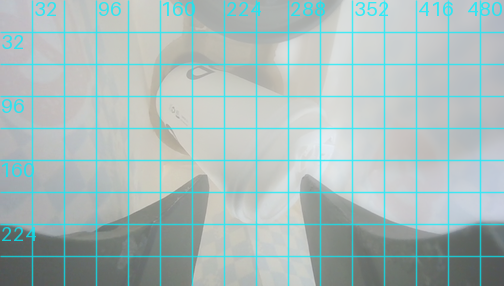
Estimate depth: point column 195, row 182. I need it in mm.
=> Approx. 128 mm.
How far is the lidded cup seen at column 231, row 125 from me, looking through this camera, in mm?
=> Approx. 164 mm.
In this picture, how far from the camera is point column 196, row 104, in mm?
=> Approx. 190 mm.
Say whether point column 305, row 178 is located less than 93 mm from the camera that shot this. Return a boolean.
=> False
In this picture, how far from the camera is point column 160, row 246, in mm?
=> Approx. 76 mm.
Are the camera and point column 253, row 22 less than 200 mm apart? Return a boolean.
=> True
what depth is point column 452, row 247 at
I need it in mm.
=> Approx. 38 mm.
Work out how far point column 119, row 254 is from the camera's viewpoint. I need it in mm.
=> Approx. 53 mm.
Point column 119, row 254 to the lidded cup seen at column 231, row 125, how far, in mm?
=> Approx. 117 mm.
